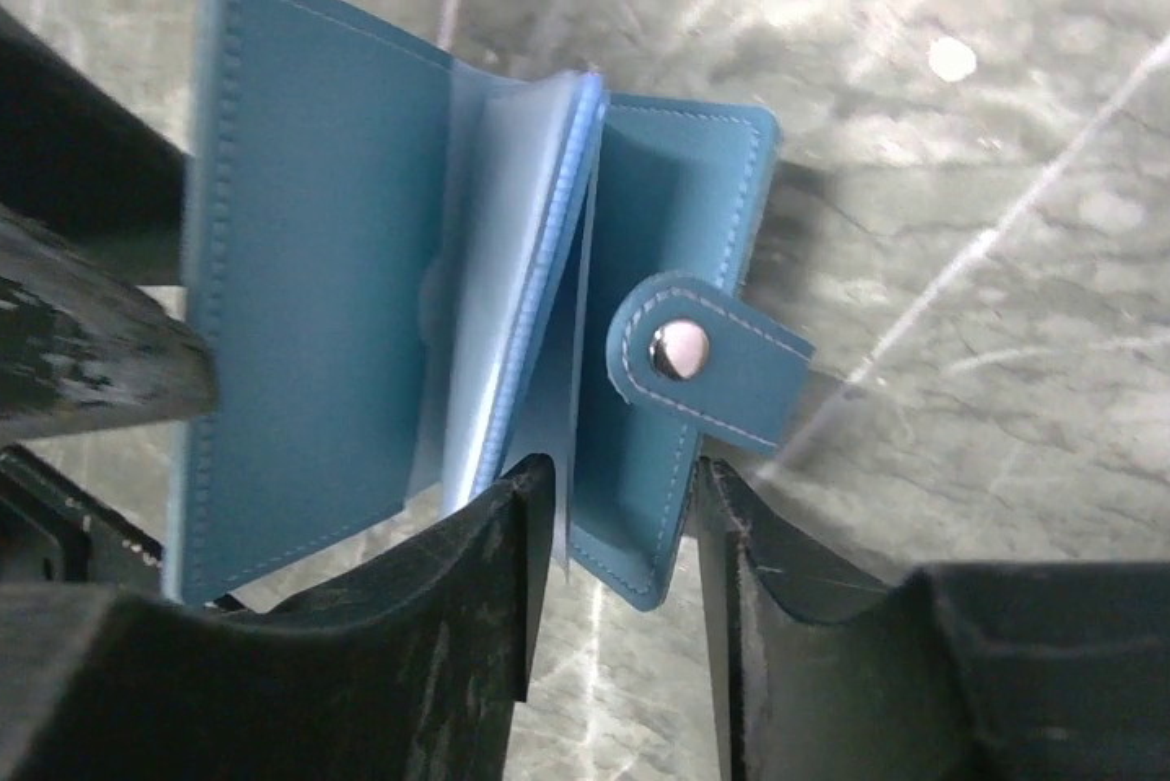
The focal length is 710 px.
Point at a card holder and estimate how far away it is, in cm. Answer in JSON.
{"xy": [458, 225], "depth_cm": 14.1}
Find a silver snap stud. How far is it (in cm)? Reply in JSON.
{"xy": [680, 349], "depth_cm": 11.1}
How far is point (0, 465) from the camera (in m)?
0.305
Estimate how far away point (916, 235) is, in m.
0.139
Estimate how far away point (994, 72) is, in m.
0.128
